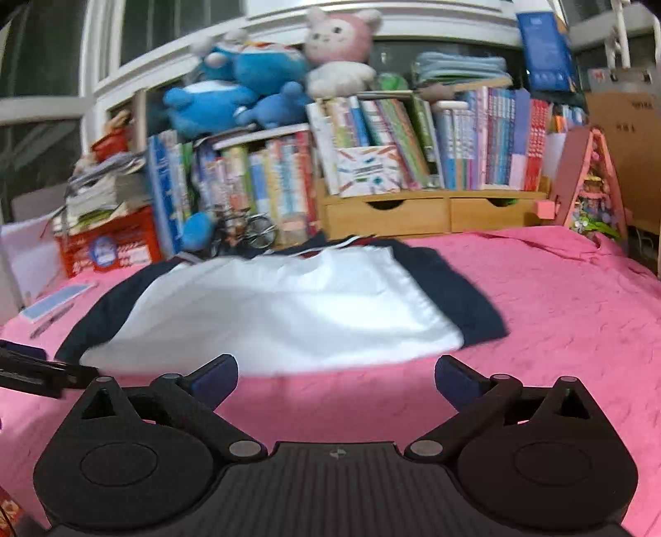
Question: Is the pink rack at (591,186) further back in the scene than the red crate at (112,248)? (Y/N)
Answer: N

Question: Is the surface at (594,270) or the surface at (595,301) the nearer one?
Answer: the surface at (595,301)

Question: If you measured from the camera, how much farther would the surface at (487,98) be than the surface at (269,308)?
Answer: 7.4 in

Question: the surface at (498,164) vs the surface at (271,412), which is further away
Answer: the surface at (498,164)

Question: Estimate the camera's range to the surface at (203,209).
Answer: 23.0 in

